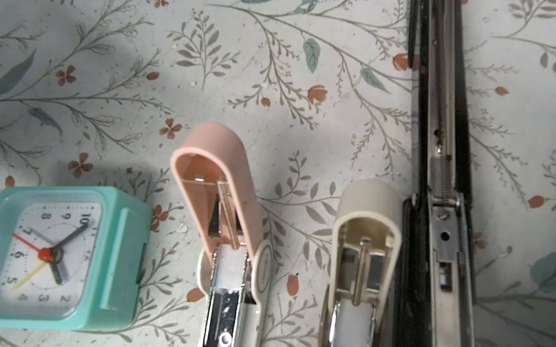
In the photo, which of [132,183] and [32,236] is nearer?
[32,236]

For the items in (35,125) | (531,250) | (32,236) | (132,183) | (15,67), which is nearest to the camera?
(531,250)

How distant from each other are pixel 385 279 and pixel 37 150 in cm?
21.5

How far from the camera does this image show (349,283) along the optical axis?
11.8 cm

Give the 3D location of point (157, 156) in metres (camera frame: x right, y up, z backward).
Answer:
(-0.066, 0.008, -0.203)

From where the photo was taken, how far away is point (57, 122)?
8.94 inches

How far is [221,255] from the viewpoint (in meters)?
0.15

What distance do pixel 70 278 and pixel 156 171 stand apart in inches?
2.50

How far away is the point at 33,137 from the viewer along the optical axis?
0.745 ft

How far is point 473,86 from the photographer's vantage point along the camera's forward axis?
0.571 ft

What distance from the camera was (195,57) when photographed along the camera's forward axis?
0.22 metres

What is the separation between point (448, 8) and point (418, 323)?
0.15 meters

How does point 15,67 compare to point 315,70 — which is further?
point 15,67

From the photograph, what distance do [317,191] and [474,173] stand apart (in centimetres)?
8.3

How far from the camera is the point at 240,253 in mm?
150

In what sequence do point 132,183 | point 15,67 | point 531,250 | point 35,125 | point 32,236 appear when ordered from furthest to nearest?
point 15,67, point 35,125, point 132,183, point 32,236, point 531,250

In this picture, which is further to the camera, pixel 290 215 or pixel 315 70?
pixel 315 70

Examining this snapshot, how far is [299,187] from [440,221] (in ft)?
0.25

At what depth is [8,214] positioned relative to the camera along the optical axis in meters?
0.18

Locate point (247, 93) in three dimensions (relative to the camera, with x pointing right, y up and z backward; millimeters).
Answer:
(-16, 44, -205)

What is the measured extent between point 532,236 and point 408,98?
9.4 cm

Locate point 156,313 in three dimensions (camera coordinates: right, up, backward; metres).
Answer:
(-0.058, -0.066, -0.172)

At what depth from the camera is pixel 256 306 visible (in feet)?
0.50
